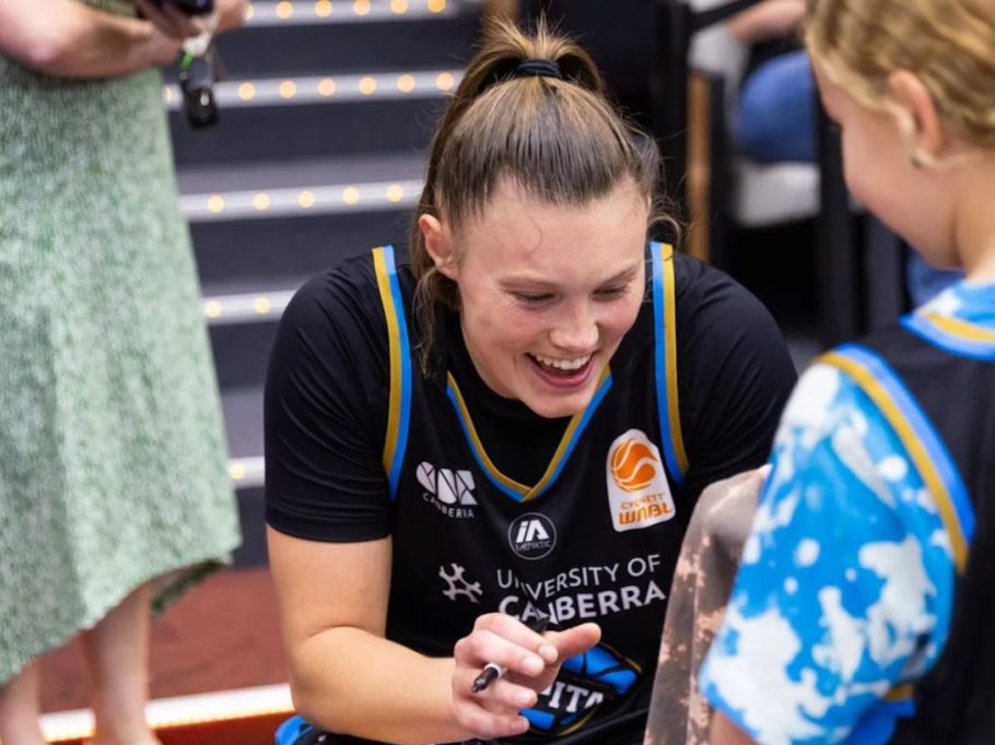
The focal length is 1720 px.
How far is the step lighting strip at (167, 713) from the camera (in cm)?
249.4
